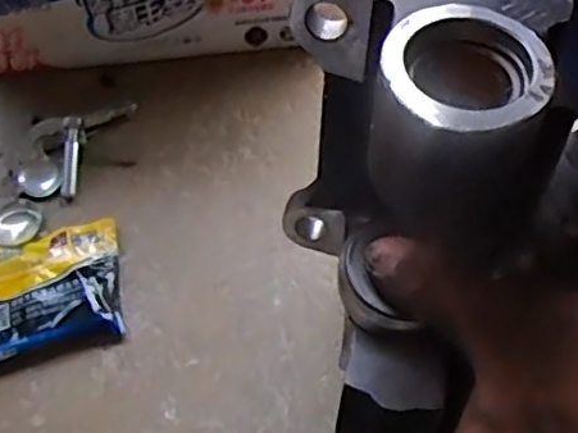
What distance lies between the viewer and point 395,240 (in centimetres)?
26.3

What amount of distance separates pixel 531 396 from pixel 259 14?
403mm

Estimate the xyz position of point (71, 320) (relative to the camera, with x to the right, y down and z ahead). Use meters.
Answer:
(-0.137, 0.066, 0.464)

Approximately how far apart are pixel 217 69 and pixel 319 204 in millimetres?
309

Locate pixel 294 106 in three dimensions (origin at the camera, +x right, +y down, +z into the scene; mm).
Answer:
(4, -84, 565)

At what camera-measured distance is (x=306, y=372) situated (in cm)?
46.3

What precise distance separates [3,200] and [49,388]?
0.488ft

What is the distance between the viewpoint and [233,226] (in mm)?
508

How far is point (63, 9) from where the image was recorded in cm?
52.5

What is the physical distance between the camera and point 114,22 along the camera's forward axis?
0.541 metres

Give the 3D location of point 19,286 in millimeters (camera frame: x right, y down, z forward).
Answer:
(-174, 45, 475)

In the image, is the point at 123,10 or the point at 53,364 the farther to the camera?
the point at 123,10

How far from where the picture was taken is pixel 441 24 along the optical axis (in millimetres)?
195

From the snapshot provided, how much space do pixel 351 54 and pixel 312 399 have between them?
0.884 ft

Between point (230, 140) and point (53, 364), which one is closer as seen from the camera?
point (53, 364)

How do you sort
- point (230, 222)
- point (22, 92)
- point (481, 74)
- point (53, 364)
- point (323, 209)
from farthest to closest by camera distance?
point (22, 92) → point (230, 222) → point (53, 364) → point (323, 209) → point (481, 74)

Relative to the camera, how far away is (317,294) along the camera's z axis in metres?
0.482

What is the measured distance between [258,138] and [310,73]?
78mm

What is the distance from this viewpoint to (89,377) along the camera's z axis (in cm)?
46.0

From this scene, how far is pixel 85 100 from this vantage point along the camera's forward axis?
562 mm

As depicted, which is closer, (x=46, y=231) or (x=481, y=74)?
(x=481, y=74)

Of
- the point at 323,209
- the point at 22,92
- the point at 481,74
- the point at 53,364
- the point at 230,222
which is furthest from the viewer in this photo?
the point at 22,92
